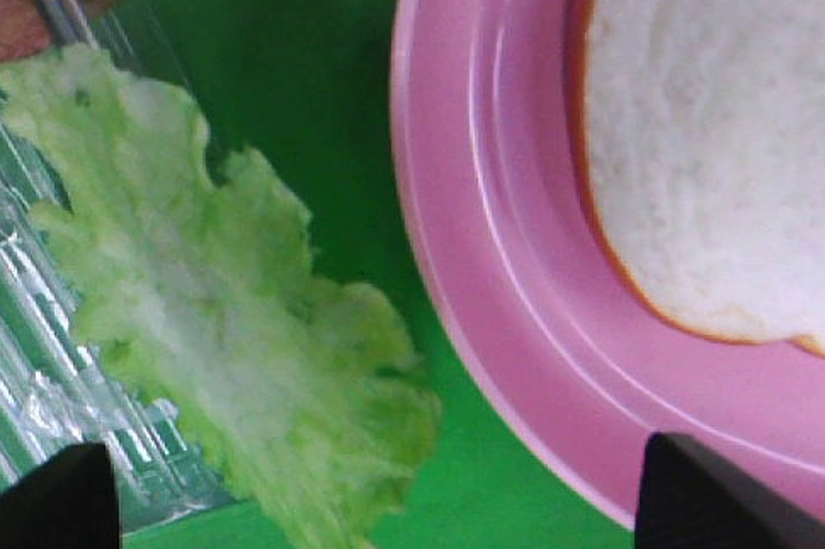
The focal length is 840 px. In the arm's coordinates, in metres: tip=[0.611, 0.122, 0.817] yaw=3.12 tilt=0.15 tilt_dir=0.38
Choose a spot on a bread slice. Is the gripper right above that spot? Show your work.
Bread slice: at (754, 85)
Going straight down, the gripper lands at: (418, 277)
Offset right in the image ~ 0.058 m
Offset up in the image ~ 0.050 m
Image right, in the arm's axes = (cos(yaw), sin(yaw)) = (cos(3.12), sin(3.12)) = (-1.000, 0.022)
Image up, in the arm's axes = (-sin(yaw), cos(yaw)) = (-0.022, -1.000)
Move = offset right * image right + offset up * image up = 0.058 * (-1.000, 0.022) + 0.050 * (-0.022, -1.000) = (-0.059, -0.049) m
New position = tip + move = (0.611, 0.122) + (-0.059, -0.049) = (0.552, 0.073) m
Length of the move = sqrt((-0.059)**2 + (-0.049)**2) = 0.077 m
Lined up (within 0.02 m)? 0.077 >= 0.02, so no
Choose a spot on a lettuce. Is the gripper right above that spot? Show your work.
Lettuce: at (288, 373)
Going straight down, the gripper lands at: (418, 277)
Offset right in the image ~ -0.019 m
Offset up in the image ~ 0.004 m
Image right, in the arm's axes = (cos(yaw), sin(yaw)) = (cos(3.12), sin(3.12)) = (-1.000, 0.022)
Image up, in the arm's axes = (-sin(yaw), cos(yaw)) = (-0.022, -1.000)
Move = offset right * image right + offset up * image up = -0.019 * (-1.000, 0.022) + 0.004 * (-0.022, -1.000) = (0.019, -0.004) m
New position = tip + move = (0.611, 0.122) + (0.019, -0.004) = (0.630, 0.118) m
Length of the move = sqrt(0.019**2 + (-0.004)**2) = 0.019 m
Lined up (within 0.02 m)? 0.019 < 0.02, so yes
